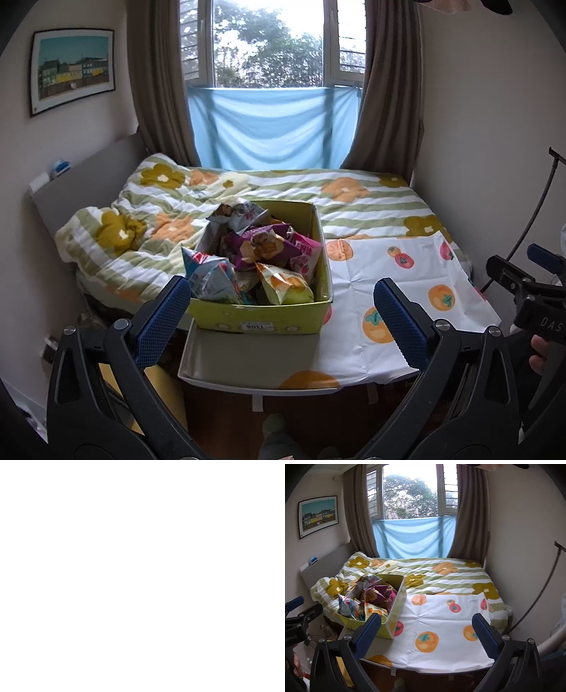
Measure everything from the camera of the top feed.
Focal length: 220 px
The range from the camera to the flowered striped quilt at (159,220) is 969 mm.
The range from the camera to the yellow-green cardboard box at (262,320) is 331 mm.
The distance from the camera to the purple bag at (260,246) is 407 mm.
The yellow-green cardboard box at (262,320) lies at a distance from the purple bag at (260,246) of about 139 mm.
